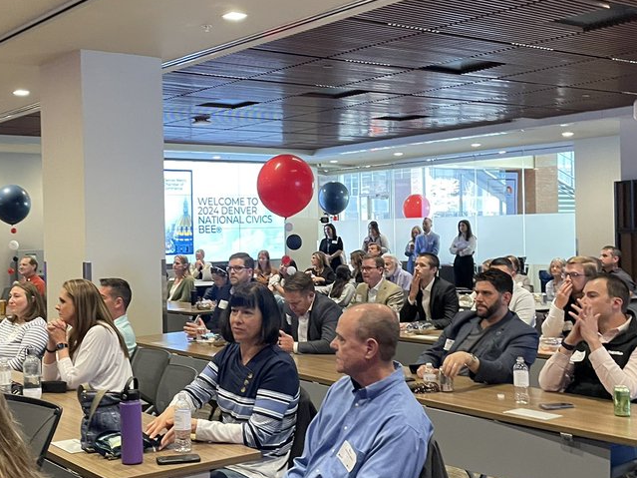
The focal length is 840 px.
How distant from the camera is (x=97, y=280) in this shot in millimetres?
7171

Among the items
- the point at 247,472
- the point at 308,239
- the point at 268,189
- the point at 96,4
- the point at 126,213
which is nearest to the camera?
the point at 247,472

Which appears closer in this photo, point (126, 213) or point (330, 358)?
point (330, 358)

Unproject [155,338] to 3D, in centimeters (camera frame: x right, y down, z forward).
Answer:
(-140, 85, 713)

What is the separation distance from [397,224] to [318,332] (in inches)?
579

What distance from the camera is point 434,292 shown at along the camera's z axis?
7994 millimetres

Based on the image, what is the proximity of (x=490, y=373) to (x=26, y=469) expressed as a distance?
3170 millimetres

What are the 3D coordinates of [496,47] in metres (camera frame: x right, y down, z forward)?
(1.64, -1.78, 8.08)

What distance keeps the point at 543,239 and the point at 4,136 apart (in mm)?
10880

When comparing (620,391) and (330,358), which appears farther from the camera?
(330,358)

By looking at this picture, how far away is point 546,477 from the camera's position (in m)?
3.82

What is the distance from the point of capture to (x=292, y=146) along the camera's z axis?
17.3m

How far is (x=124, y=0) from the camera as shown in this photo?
5.61m

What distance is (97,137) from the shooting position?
714cm

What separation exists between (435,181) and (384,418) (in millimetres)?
17388

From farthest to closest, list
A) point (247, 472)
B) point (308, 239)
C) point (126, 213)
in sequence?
point (308, 239) → point (126, 213) → point (247, 472)

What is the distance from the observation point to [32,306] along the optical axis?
5.52 metres

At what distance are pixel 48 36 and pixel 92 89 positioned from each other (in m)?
0.71

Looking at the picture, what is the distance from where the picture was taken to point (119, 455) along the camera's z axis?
3.10 meters

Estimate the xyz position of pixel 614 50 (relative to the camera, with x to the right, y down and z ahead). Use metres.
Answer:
(2.80, -1.80, 8.43)

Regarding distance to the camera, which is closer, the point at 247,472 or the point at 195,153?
the point at 247,472

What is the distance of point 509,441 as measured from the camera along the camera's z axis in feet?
13.0

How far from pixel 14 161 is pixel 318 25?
11.0 metres
